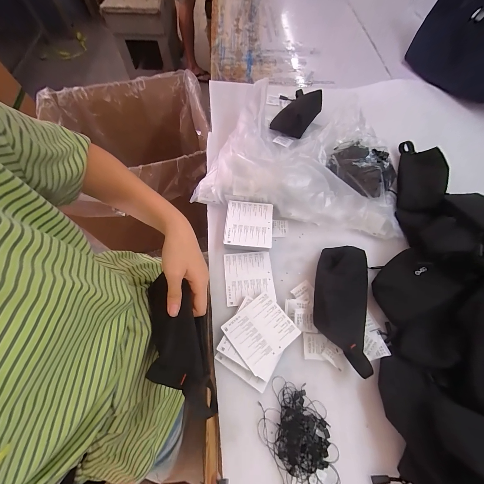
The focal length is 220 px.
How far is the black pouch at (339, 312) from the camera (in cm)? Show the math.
Edge pixels: (354, 246), (361, 377)
True size ≈ 22.1 cm
Size in pixels = √((361 - 354)² + (377 - 246)²) = 131 px
Distance = focal length × true size / size in pixels = 220 × 22.1 / 131 = 37.1 cm
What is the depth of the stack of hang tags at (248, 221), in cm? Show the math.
Edge pixels: (224, 225), (272, 225)
True size ≈ 9.7 cm
Size in pixels = 272 - 224 = 48 px
Distance = focal length × true size / size in pixels = 220 × 9.7 / 48 = 44.5 cm
